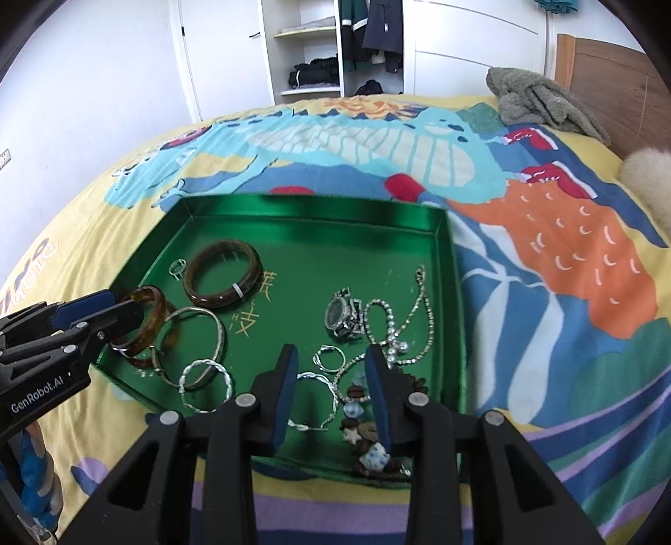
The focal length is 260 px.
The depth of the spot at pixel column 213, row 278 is 8.6 in.
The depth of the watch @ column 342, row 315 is 6.6 in.
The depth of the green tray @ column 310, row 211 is 10.0 in.
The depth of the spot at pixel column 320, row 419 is 5.5 in.
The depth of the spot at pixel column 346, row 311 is 6.6 in.
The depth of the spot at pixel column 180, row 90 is 62.3 in.
